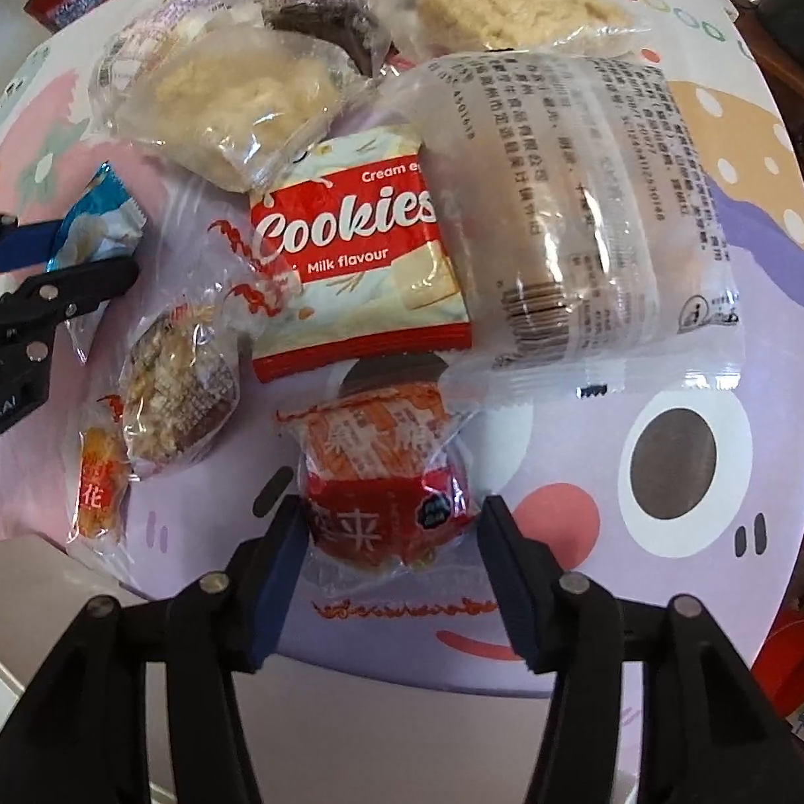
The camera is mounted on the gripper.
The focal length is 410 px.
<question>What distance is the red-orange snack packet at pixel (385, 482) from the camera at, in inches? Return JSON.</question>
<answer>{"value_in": 4.0}</answer>
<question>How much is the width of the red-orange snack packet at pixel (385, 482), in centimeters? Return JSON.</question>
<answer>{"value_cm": 4.3}</answer>
